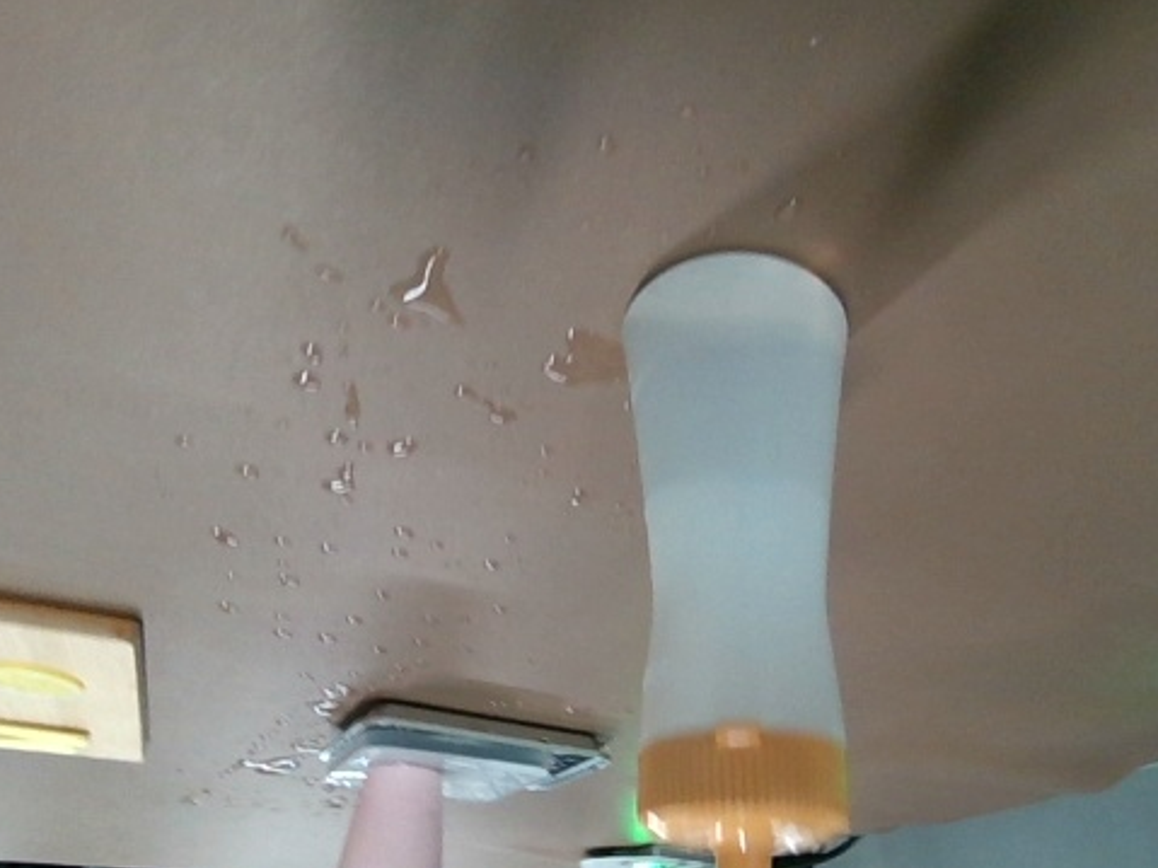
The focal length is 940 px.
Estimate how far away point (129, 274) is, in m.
0.284
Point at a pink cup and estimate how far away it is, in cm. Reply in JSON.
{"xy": [395, 832], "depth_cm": 67.7}
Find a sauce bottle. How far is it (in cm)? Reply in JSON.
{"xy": [736, 533], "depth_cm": 24.2}
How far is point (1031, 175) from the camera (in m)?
0.245
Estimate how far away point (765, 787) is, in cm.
21.4
